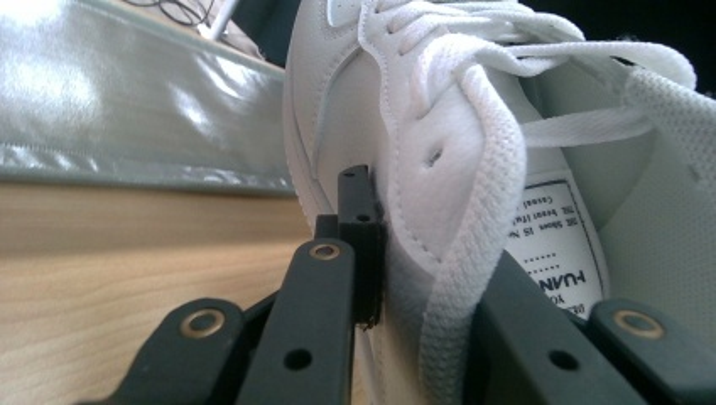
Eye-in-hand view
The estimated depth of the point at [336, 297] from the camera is 6 cm.
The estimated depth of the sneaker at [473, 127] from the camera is 8 cm.
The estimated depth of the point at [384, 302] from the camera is 9 cm.
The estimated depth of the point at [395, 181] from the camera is 9 cm.
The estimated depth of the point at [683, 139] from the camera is 9 cm.
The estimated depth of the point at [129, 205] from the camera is 26 cm.
